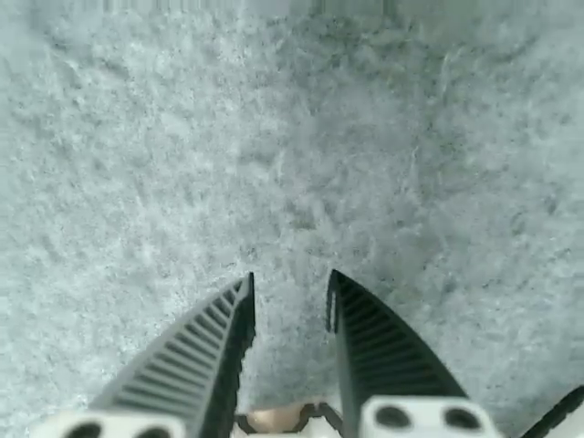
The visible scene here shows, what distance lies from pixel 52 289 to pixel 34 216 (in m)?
0.040

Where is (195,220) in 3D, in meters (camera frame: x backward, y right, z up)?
(-0.191, -0.044, 0.000)

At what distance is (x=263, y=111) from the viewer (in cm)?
17.2

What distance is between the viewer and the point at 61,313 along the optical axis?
0.212 meters

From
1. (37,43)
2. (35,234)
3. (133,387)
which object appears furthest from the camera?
(35,234)

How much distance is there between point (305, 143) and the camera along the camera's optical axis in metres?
0.178

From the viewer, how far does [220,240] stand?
0.195 meters

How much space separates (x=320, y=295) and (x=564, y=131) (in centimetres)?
13.2

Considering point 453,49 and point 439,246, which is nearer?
point 453,49

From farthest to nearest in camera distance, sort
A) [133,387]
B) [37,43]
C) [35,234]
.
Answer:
[35,234] > [37,43] > [133,387]

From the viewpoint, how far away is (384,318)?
0.353 ft

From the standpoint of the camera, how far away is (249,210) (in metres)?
0.190

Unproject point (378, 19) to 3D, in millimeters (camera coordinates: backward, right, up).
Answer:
(-157, 33, 77)

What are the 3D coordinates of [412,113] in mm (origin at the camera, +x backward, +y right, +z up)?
(-173, 51, 45)

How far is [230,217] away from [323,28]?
0.089 meters

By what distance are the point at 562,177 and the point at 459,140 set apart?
53mm

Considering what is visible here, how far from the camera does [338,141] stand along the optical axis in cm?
17.8

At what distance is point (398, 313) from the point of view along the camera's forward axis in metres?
0.219

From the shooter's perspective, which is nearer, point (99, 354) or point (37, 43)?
point (37, 43)

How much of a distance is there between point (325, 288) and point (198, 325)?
11.3 centimetres

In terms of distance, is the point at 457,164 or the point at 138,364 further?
the point at 457,164

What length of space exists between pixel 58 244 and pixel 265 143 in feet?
0.359

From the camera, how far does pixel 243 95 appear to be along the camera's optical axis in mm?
169
